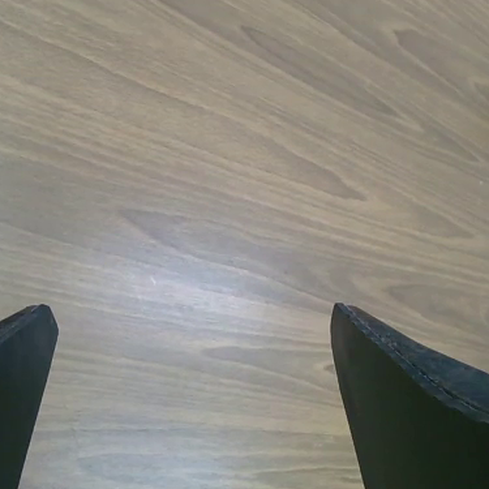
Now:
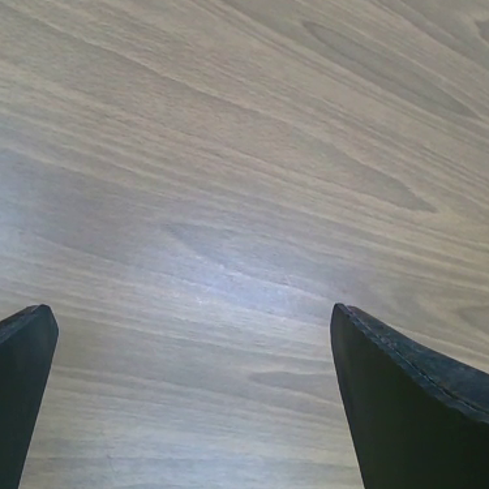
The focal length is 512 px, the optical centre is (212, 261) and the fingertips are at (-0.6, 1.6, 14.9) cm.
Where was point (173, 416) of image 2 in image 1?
[133, 390]
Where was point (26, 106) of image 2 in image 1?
out of view
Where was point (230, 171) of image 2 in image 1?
[179, 162]
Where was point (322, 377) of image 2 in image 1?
[269, 351]
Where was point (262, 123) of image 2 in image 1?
[207, 118]
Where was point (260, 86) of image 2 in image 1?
[204, 84]
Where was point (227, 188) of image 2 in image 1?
[177, 177]
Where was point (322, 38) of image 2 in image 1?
[260, 42]
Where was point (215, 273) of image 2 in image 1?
[168, 255]
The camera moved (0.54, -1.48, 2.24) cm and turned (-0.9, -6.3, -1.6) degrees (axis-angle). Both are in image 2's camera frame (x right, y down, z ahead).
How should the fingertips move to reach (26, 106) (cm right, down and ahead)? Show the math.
Match in image 1: out of view, so can't triangulate
Depth: about 24.4 cm
Right of the camera = (x - centre x) * depth / focal length = (26 - 212) * 24.4 / 512 = -8.9 cm
Down from the camera = (y - centre y) * depth / focal length = (106 - 261) * 24.4 / 512 = -7.4 cm
From the fingertips = (right, down, depth) - fingertips = (-8.9, -7.4, 24.4) - (-0.6, 1.6, 14.9) = (-8.3, -9.0, 9.5) cm
Is that point where the fingertips would close? no
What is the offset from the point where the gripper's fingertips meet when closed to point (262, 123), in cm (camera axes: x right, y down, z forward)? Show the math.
Match in image 1: (207, 118)
Lens distortion: small
Corrected for the turn = (207, 118) rotated by (0.9, 6.3, 1.6) degrees = (268, 109)
Parallax in y = 109 - 123 = -14 px
Pixels from centre = 109 - 261 = -152 px
Depth = (focal length * move down - pixels from centre * move ahead) / parallax = (512 * (-1.48) - (-152) * 2.24) / (-14) = (-757.76 - (-340.48)) / (-14) = -417.28 / (-14) = 29.8 cm
Right of the camera = (x - centre x) * depth / focal length = (262 - 212) * 29.8 / 512 = 2.9 cm
Down from the camera = (y - centre y) * depth / focal length = (123 - 261) * 29.8 / 512 = -8.0 cm
From the fingertips = (right, down, depth) - fingertips = (2.9, -8.0, 29.8) - (-0.6, 1.6, 14.9) = (3.5, -9.6, 14.9) cm
Is that point where the fingertips would close? no
